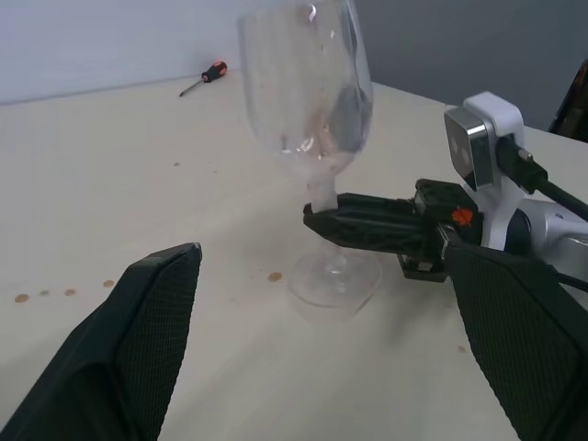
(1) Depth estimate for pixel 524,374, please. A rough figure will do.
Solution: 7 centimeters
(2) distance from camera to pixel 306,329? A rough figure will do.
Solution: 25 centimeters
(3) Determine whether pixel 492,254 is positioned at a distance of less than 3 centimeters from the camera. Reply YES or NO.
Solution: NO
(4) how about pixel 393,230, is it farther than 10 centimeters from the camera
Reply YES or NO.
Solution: YES
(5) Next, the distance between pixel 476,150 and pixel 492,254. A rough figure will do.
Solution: 12 centimeters
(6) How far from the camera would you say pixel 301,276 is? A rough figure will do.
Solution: 29 centimeters
